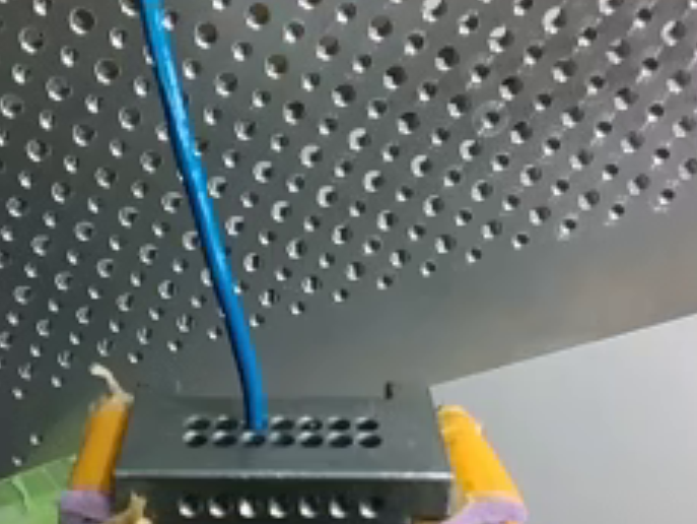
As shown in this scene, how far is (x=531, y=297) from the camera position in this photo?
41.4cm

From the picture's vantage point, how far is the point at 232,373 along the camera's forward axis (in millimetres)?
423

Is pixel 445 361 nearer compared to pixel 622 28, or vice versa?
pixel 622 28

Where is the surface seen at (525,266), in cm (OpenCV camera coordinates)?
(7.6, 0.2, 40.4)

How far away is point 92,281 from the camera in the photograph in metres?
0.389

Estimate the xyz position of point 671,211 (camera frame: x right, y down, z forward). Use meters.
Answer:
(0.132, -0.020, 0.393)

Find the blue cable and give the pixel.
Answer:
(193,181)

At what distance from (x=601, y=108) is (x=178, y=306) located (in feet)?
0.627

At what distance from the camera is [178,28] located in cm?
33.2

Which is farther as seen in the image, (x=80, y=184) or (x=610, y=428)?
(x=610, y=428)

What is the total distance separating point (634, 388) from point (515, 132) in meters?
0.154

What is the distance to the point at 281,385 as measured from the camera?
1.411ft

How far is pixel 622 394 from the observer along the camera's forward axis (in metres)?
0.453

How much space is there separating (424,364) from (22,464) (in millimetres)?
206

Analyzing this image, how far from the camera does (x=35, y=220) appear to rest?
37.0 centimetres

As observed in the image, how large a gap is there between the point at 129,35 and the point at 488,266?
178 mm

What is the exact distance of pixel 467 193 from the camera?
0.381 metres

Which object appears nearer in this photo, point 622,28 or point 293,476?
point 293,476
